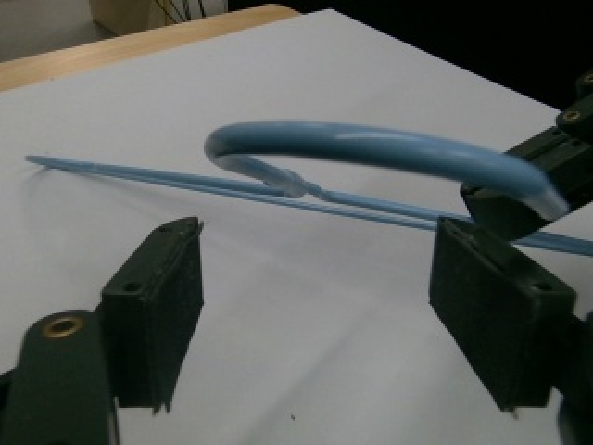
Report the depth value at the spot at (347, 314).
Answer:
~22.6 cm.
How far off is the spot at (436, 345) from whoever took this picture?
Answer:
~22.1 cm.
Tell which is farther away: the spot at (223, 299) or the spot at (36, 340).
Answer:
The spot at (223, 299).
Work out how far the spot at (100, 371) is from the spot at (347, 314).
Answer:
~18.1 cm.
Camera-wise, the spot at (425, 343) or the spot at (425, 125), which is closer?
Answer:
The spot at (425, 343).
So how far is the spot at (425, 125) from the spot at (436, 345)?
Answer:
~23.2 cm.
